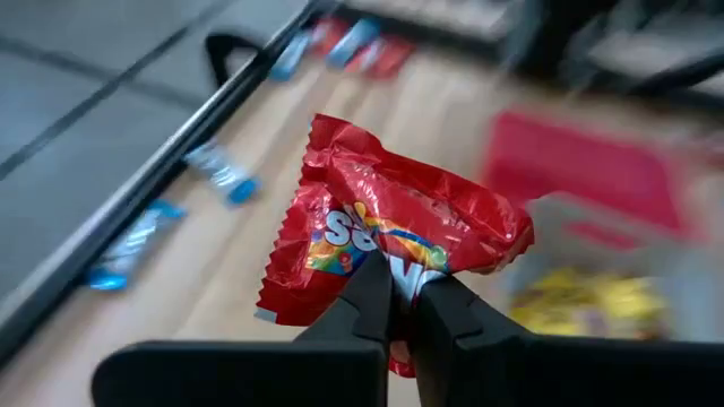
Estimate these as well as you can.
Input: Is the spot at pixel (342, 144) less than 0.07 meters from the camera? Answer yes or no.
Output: No.
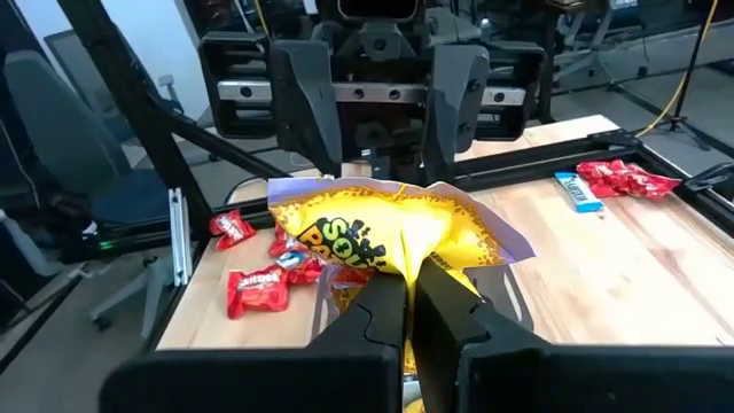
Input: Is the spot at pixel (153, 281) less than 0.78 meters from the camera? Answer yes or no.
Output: No.
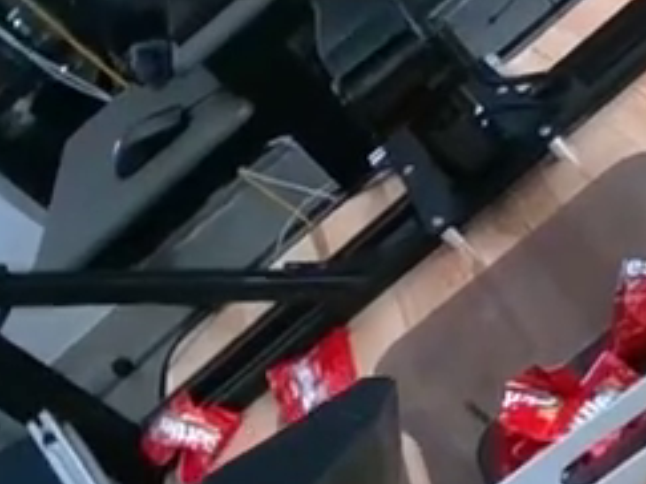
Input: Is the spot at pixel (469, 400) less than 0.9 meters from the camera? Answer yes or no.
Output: Yes.
